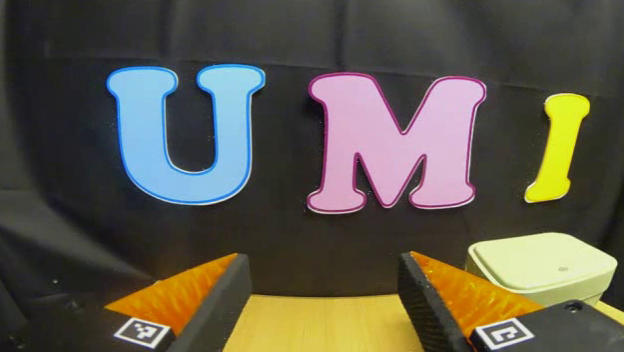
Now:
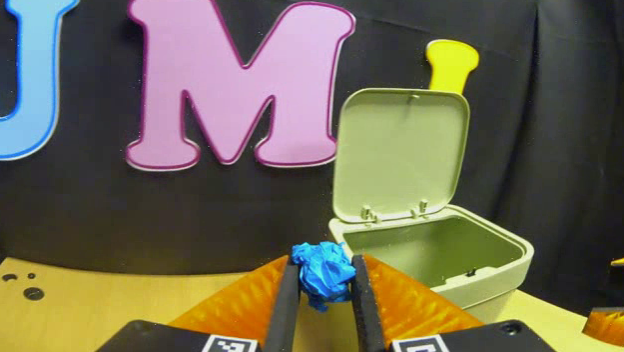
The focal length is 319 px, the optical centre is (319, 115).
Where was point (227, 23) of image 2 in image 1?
[387, 99]
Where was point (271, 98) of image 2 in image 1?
[423, 156]
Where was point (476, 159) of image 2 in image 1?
[590, 196]
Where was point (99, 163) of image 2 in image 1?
[277, 207]
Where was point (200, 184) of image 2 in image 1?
[364, 223]
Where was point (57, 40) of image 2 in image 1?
[249, 114]
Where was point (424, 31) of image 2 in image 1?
[543, 89]
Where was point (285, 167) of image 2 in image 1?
[432, 208]
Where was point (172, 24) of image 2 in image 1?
[345, 102]
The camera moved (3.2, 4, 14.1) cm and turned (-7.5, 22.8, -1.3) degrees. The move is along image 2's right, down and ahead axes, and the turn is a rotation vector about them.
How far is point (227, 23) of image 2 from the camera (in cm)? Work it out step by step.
Same point in image 1: (387, 99)
Lens distortion: too large to triangulate
Depth by eye ≈ 44.0 cm
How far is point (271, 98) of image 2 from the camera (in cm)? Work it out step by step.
Same point in image 1: (423, 156)
Lens distortion: too large to triangulate
Depth by eye ≈ 49.3 cm
